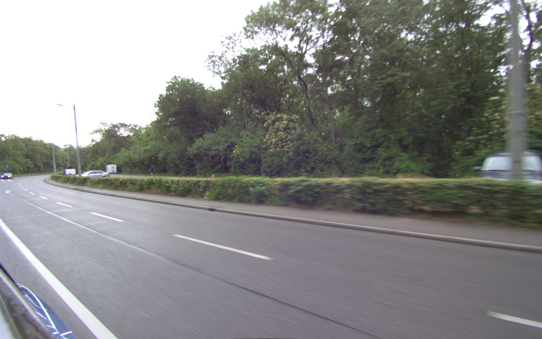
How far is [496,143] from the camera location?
17.7 m

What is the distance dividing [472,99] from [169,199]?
74.2 ft

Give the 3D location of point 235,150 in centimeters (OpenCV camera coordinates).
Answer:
(-356, -197, 3160)

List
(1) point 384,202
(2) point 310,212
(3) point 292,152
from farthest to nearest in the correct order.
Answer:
(3) point 292,152 > (2) point 310,212 > (1) point 384,202

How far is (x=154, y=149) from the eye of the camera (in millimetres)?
59442

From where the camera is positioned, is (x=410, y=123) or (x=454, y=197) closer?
(x=454, y=197)

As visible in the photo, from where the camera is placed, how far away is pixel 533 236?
18.6 ft

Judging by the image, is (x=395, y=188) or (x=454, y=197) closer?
(x=454, y=197)

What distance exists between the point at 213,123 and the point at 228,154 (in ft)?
64.9

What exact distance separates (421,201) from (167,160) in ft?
172

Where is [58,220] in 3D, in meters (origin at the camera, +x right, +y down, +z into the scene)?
(-6.79, 1.64, 9.20)

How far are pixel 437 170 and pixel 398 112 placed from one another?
874cm

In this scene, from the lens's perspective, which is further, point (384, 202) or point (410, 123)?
point (410, 123)

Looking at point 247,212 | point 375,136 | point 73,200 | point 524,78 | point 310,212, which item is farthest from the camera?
point 375,136

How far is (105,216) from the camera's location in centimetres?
981

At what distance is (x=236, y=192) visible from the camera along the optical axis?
475 inches

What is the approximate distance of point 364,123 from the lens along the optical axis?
22307mm

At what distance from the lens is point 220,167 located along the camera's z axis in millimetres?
33726

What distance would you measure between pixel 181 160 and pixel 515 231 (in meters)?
46.9

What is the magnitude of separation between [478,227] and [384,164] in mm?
15573

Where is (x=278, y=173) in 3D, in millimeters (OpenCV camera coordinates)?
(1151, 508, 27382)

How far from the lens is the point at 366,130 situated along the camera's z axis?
2200 cm

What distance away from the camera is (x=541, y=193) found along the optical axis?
5900mm
